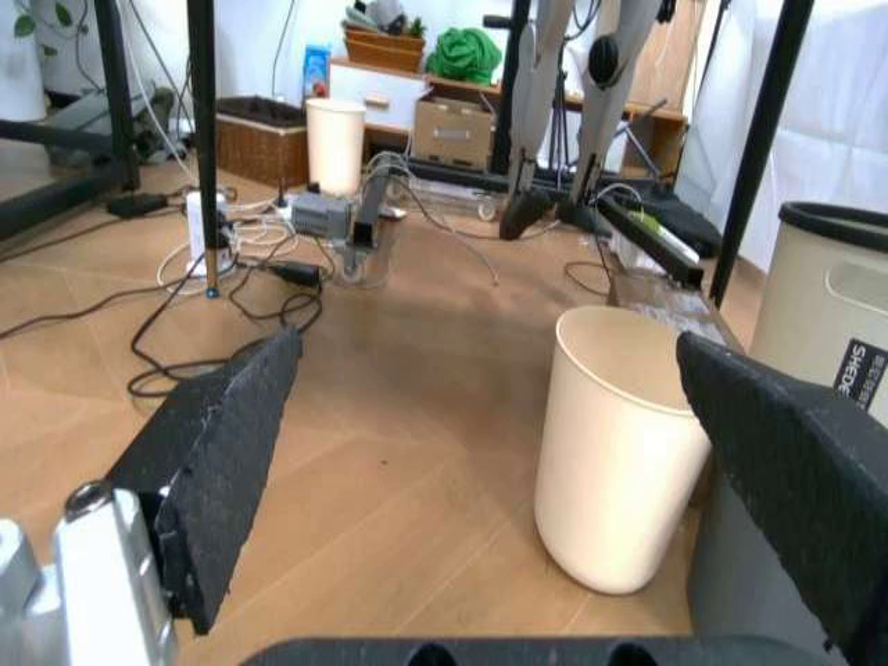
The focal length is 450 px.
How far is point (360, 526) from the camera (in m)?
0.653
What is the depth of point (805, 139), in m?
1.556
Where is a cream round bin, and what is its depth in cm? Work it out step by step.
Pixel: (625, 451)
Edges: (543, 441), (702, 462)
Size in the image = sqrt((702 - 543)^2 + (462 - 441)^2) = 160 px
Physical size: about 19.1 cm
Distance from the camera = focal length * physical size / size in the image = 450 * 19.1 / 160 = 53.7 cm
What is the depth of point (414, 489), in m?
0.724
